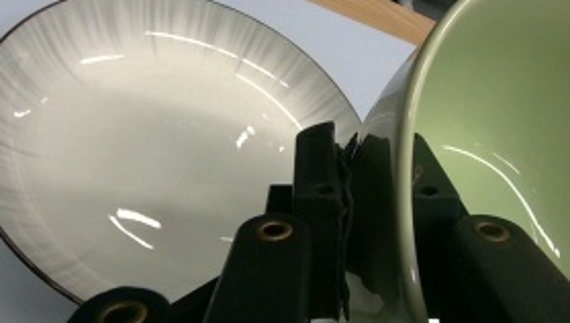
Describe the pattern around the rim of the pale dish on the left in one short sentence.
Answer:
Soft grey streaks radiate outward toward a thin dark edge.
Camera distance of point column 401, row 185? Round it.
Answer:
approximately 8 centimeters
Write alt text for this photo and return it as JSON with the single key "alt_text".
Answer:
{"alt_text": "A black gripper holds the rim of a green bowl beside a pale plate with a dark edge."}
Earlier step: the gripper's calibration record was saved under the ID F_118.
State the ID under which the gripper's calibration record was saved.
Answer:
F_118
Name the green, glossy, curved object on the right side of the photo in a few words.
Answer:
A green bowl
Where along the depth axis is the white plate near column 115, row 156, counting from the camera? Round it.
Answer:
approximately 20 centimeters
